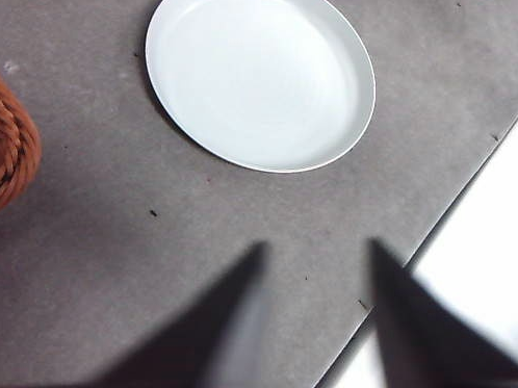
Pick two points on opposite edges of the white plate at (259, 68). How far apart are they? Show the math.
Real span ~ 18.6 cm
Edge pixels: (153, 16), (367, 124)
Apparent span = sqrt((367 - 153)**2 + (124 - 16)**2) = 240 px
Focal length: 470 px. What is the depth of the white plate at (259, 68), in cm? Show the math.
Distance from the camera = focal length * real span / apparent span = 470 * 18.6 / 240 = 36.4 cm
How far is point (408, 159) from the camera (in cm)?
40.9
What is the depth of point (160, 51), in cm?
35.0
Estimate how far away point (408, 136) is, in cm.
41.9
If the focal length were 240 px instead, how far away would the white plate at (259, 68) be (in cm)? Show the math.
Distance from the camera = focal length * real span / apparent span = 240 * 18.6 / 240 = 18.6 cm
